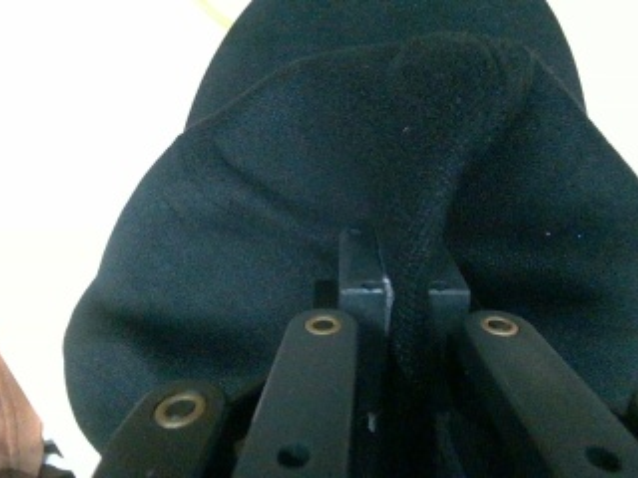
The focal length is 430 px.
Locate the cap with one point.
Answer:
(300, 200)

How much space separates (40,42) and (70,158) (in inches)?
2.76

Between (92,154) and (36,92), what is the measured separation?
0.157 ft

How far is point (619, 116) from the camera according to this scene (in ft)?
0.880

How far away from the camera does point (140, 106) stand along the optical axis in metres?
0.263

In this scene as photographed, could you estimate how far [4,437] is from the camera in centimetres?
29.3

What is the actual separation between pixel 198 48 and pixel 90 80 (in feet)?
0.216

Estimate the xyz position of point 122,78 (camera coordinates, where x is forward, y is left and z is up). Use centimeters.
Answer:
(26.3, 11.6, 9.5)

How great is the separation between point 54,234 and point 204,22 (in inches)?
6.06

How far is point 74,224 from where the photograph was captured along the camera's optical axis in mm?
262

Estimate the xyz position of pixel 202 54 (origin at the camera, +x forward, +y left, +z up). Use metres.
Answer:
(0.264, 0.070, 0.111)

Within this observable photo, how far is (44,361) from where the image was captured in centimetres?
26.1

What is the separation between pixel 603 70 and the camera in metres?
0.268

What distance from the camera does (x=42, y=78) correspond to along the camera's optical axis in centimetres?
26.2

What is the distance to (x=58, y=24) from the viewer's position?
0.860ft
